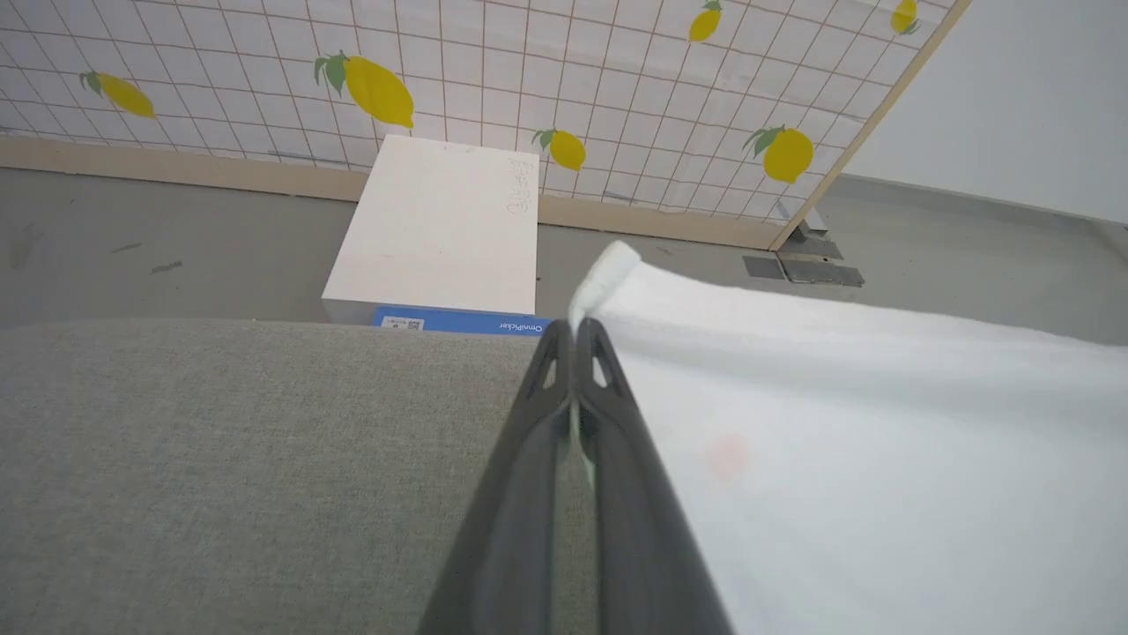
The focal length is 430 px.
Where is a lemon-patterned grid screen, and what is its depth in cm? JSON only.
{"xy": [529, 70], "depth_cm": 55.4}
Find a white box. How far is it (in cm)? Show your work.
Location: (440, 229)
Endpoints: (349, 227), (536, 244)
Size in the image = sqrt((536 - 349)**2 + (244 - 227)**2) = 188 px
Actual size ~ 22.5 cm
Distance from the camera = focal length * actual size / size in the image = 430 * 22.5 / 188 = 51.5 cm
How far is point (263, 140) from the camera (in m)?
0.620
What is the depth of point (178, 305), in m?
0.570
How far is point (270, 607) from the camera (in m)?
0.130
